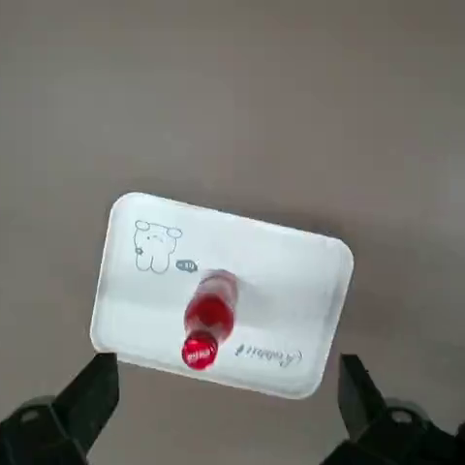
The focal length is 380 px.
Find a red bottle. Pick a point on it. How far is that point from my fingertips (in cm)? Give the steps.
Where the fingertips would meet: pixel (230, 359), depth ≈ 15.6 cm
Red bottle: pixel (208, 315), depth ≈ 34.5 cm
Ahead = object depth - fingertip depth = 34.5 - 15.6 = 18.9 cm
Right of the fingertips ≈ -3.0 cm
Down from the fingertips ≈ 2.0 cm
Straight-line distance = sqrt(ahead^2 + right^2 + down^2) = sqrt(18.9^2 + (-3.0)^2 + 2.0^2) = 19.2 cm
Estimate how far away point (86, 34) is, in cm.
44.2
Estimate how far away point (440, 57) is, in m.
0.444
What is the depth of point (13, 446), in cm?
8.5
